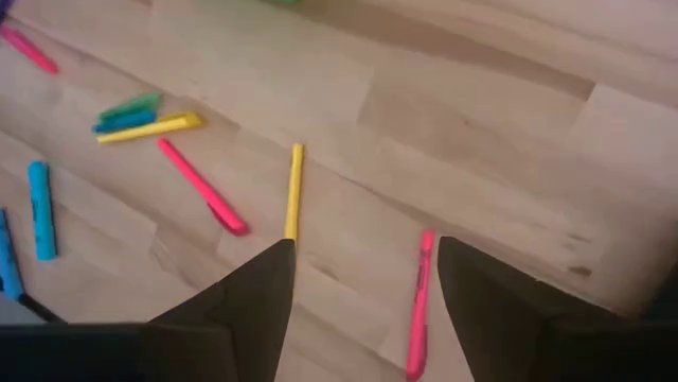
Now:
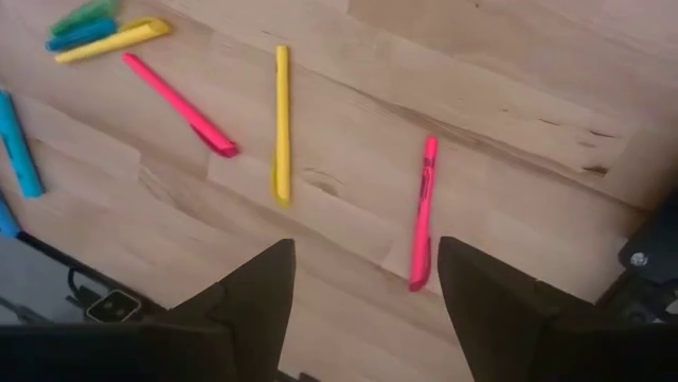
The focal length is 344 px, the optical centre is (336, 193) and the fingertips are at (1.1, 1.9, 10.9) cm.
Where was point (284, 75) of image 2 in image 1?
[297, 168]
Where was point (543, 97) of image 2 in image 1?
[528, 202]
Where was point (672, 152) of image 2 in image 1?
[644, 265]
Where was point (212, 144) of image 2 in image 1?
[225, 222]
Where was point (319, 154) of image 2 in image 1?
[323, 239]
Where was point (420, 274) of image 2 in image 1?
[416, 365]
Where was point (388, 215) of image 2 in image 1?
[385, 304]
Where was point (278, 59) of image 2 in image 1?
[293, 154]
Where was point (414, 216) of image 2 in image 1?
[411, 306]
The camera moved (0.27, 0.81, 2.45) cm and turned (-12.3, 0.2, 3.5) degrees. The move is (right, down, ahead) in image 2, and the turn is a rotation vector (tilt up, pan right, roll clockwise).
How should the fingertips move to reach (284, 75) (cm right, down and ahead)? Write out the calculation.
Match in image 1: (297, 168)
Lens distortion: small
With the camera's turn undone = (297, 168) rotated by (12.3, -0.2, -3.5) degrees = (290, 94)
Disparity in y = 94 - 75 = 19 px
Pixels from centre = 94 - 193 = -99 px
Depth = (focal length * move down - pixels from centre * move ahead) / disparity = (344 * 0.81 - (-99) * 2.45) / 19 = (278.64 - (-242.55)) / 19 = 521.19 / 19 = 27.4 cm
Right of the camera = (x - centre x) * depth / focal length = (284 - 336) * 27.4 / 344 = -4.1 cm
Down from the camera = (y - centre y) * depth / focal length = (75 - 193) * 27.4 / 344 = -9.4 cm
Offset = (right, down, depth) - fingertips = (-4.1, -9.4, 27.4) - (1.1, 1.9, 10.9) = (-5.2, -11.3, 16.5) cm
Between the fingers? no
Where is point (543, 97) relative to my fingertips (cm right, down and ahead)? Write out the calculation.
Match in image 1: (528, 202)
Lens distortion: small, but the shift is too small to rely on once the turn is undone
Depth by eye ~ 23.4 cm
Right of the camera ~ 14.3 cm
Down from the camera ~ -6.6 cm
Offset = (right, down, depth) - fingertips = (14.3, -6.6, 23.4) - (1.1, 1.9, 10.9) = (13.2, -8.5, 12.5) cm
Between the fingers? no
